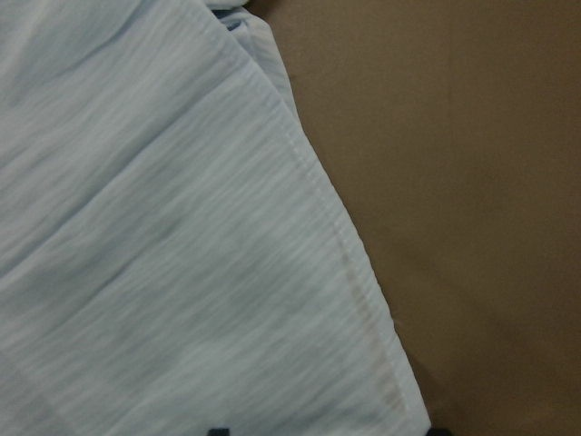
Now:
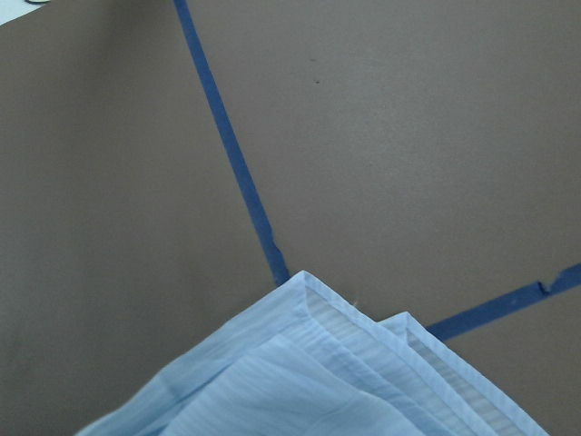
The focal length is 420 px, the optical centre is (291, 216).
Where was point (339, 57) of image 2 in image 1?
out of view
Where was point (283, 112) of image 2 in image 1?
out of view
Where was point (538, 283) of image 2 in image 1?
out of view
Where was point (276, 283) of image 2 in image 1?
out of view
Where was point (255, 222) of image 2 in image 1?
out of view
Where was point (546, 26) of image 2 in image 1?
out of view
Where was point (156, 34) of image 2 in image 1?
out of view
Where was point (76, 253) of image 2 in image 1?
out of view
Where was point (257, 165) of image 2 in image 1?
out of view
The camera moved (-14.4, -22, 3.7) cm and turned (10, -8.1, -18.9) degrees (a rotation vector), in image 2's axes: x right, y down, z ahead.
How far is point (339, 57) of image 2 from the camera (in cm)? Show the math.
In image 1: out of view, so can't triangulate
Depth by eye ≈ 30.5 cm
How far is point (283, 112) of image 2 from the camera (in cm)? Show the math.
In image 1: out of view, so can't triangulate
Depth by eye ≈ 29.4 cm
